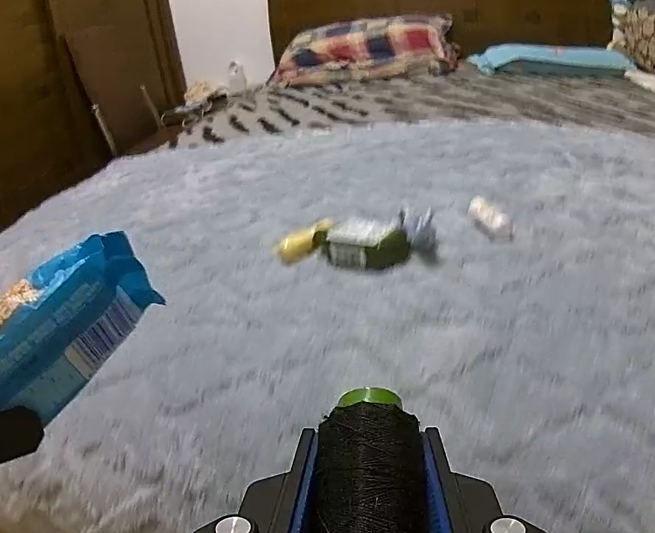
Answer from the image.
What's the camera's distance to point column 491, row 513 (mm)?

80 mm

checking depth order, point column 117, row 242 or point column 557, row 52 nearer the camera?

point column 117, row 242

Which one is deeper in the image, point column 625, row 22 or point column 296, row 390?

point column 625, row 22

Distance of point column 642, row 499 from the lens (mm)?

162 mm

